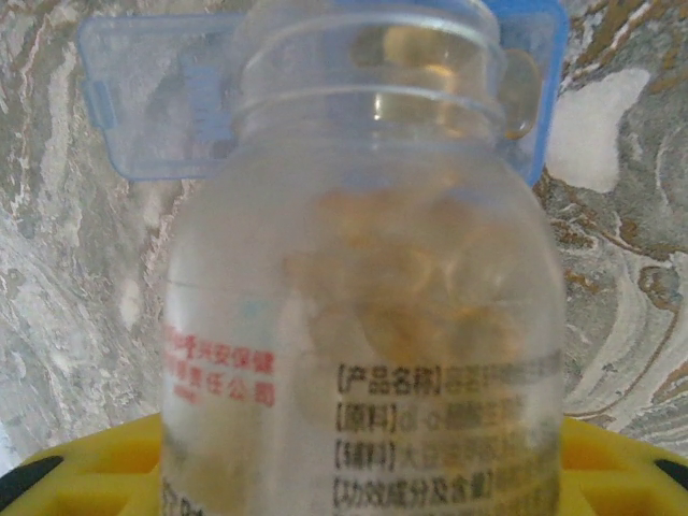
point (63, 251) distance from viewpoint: 0.19 m
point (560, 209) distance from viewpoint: 0.08 m
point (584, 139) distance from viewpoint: 0.08 m
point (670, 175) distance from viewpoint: 0.07 m
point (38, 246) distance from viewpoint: 0.20 m
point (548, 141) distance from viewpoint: 0.08 m
